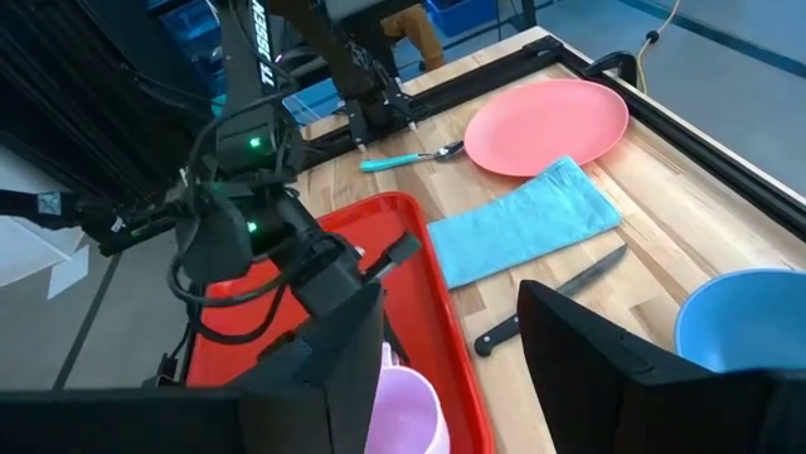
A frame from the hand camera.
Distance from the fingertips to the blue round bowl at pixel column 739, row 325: 37.5 centimetres.
